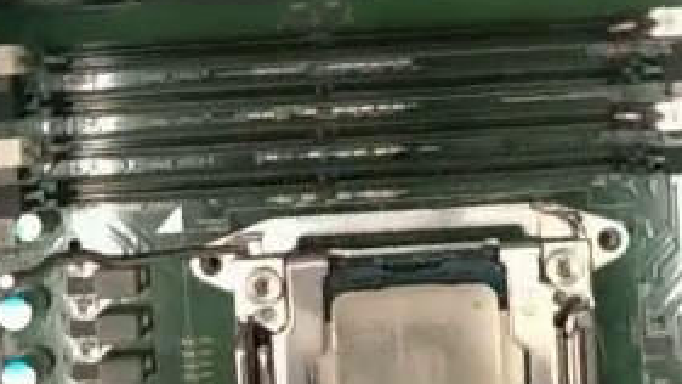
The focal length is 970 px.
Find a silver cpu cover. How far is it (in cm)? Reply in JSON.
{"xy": [406, 326], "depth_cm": 22.0}
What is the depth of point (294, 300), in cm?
22.0
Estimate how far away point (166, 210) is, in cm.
22.6
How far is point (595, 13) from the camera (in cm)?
22.6
